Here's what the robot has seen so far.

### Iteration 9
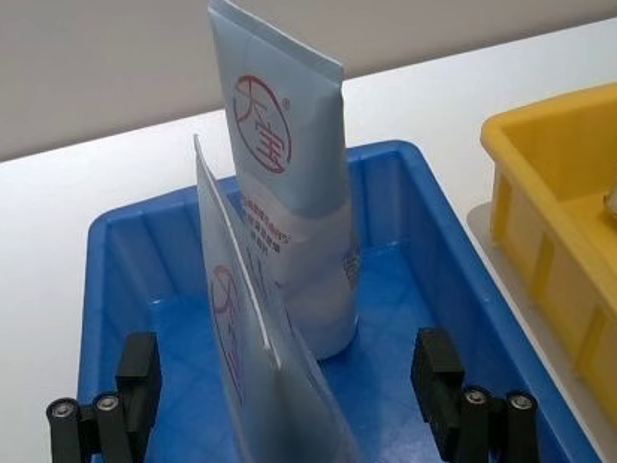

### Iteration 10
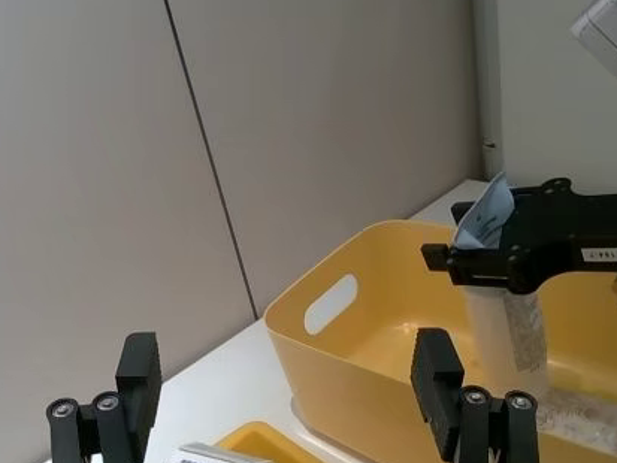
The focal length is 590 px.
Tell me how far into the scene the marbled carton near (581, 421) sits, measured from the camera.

Around 44.2 cm

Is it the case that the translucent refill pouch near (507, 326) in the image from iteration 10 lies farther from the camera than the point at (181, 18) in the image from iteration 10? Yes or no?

No

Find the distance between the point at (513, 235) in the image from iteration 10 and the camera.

Around 35.5 cm

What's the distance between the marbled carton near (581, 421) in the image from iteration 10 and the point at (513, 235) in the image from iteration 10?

Around 18.5 cm

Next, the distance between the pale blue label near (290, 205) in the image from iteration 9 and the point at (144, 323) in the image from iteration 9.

Around 14.3 cm

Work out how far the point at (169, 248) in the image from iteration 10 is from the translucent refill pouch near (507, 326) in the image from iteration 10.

Around 33.6 cm

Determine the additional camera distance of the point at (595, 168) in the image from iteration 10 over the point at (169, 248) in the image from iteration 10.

Around 20.5 cm

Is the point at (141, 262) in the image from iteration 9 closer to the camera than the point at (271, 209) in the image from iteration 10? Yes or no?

Yes

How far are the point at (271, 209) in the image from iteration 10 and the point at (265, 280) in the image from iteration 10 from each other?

Around 8.5 cm

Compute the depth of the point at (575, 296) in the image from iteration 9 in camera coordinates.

Around 27.8 cm

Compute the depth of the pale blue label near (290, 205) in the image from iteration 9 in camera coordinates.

Around 22.8 cm

